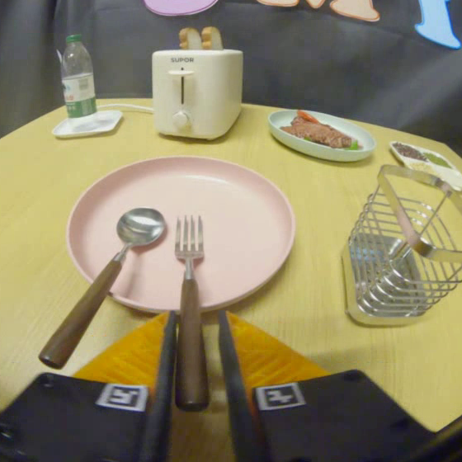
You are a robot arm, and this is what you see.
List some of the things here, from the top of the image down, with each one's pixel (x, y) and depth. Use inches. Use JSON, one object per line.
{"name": "bread slice", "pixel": [190, 38], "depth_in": 15.8}
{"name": "bread slice", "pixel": [211, 38], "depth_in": 15.5}
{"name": "green plastic bottle", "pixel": [78, 85], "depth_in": 16.6}
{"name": "white toaster", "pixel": [197, 93], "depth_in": 14.8}
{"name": "white divided dish", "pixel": [278, 120], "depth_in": 19.7}
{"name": "white divided dish", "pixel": [104, 121], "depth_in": 21.0}
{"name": "cooked meat", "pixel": [319, 133], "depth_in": 15.4}
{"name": "pink plate", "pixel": [249, 226], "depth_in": 10.2}
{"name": "fork with brown handle", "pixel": [191, 389], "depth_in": 3.3}

